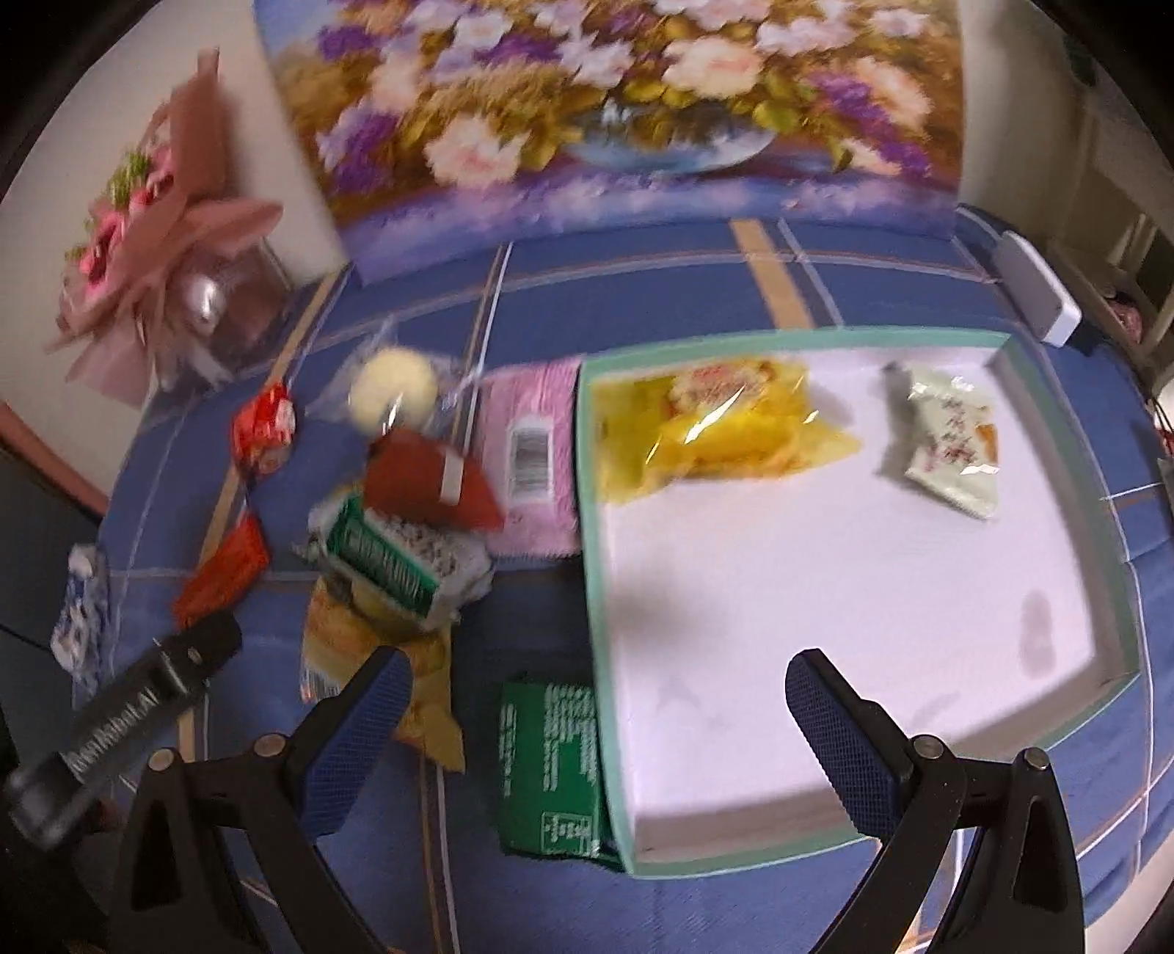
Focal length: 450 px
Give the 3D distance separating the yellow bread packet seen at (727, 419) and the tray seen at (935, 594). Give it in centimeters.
13.0cm.
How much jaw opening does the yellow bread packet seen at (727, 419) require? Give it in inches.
2.0in.
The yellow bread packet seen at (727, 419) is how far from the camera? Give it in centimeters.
16.9cm.
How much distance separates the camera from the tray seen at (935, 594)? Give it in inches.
6.4in.
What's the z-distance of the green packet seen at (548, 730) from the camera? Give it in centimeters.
14.9cm.
